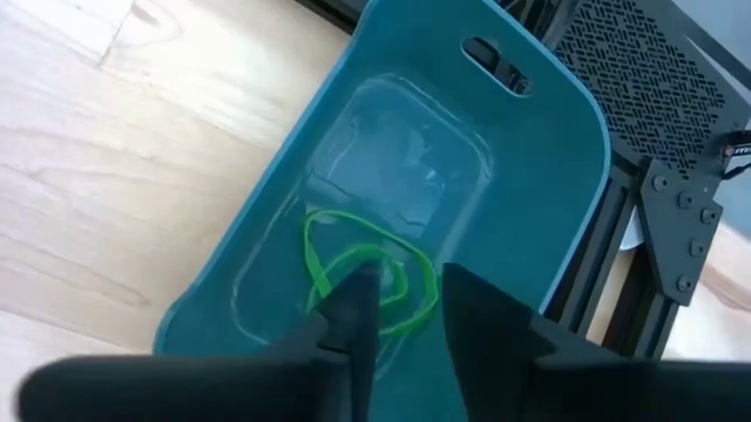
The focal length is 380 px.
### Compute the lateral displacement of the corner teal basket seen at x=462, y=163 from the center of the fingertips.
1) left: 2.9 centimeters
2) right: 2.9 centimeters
2

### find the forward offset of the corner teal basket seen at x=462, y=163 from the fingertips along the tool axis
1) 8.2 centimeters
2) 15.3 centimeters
1

